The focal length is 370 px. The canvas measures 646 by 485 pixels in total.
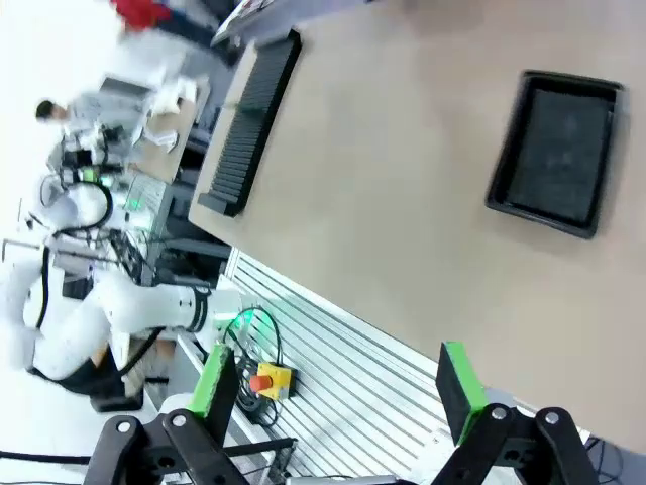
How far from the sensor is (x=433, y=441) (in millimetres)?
546

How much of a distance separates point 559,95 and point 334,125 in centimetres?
40.9

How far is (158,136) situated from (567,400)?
2198mm

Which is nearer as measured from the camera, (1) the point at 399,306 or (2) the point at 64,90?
(1) the point at 399,306

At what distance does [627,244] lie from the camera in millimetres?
288

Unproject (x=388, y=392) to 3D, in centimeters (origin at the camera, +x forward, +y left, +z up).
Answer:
(64.2, -12.0, -27.1)

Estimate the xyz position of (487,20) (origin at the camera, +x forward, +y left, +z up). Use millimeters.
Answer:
(445, -252, 354)

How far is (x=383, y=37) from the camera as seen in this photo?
0.601 metres

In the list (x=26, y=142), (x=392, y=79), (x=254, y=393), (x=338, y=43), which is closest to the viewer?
(x=392, y=79)

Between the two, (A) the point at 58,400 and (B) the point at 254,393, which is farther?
(A) the point at 58,400

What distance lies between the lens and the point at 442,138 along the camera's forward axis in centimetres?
48.4

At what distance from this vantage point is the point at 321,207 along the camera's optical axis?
639 millimetres

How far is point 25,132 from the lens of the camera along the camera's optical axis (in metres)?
3.038

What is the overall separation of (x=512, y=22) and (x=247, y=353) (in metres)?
0.974

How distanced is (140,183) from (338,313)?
1979 mm

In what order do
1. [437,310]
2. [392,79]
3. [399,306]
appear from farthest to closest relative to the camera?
[392,79] > [399,306] > [437,310]

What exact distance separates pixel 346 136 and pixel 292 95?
0.796ft

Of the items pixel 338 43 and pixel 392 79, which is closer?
pixel 392 79

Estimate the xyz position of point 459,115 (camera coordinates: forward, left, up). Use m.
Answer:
(0.467, -0.192, 0.188)

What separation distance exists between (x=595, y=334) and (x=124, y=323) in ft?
2.971

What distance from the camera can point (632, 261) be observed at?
282mm

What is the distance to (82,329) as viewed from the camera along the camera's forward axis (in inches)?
29.26

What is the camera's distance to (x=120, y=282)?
0.804 meters
